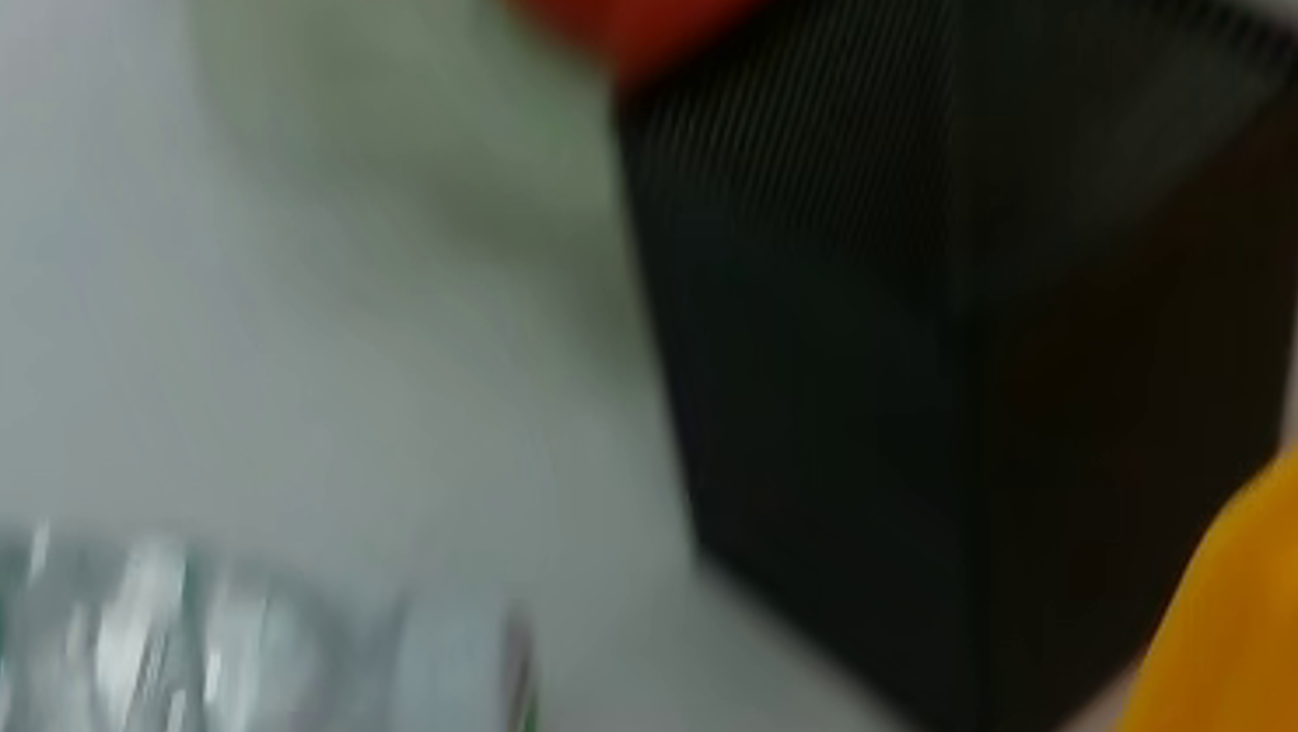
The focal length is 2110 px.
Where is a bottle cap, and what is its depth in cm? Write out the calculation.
Pixel: (463, 677)
Edge pixels: (390, 705), (533, 705)
Size in the image = 533 - 390 = 143 px
Real size ≈ 2.4 cm
Distance = focal length * real size / size in the image = 2110 * 2.4 / 143 = 35.4 cm
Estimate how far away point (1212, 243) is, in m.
0.29
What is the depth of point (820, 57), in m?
0.31
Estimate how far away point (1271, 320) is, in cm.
31.5
